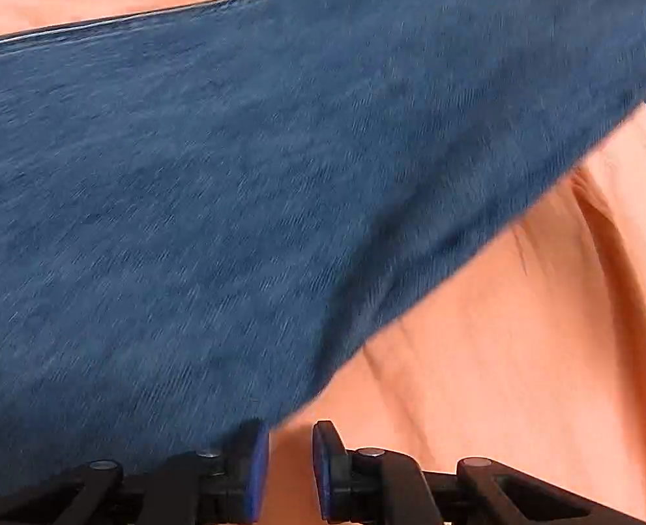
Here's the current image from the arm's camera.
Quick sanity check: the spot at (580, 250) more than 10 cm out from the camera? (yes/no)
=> Yes
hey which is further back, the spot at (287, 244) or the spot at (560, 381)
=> spot at (560, 381)
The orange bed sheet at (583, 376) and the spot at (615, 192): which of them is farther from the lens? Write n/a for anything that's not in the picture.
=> spot at (615, 192)
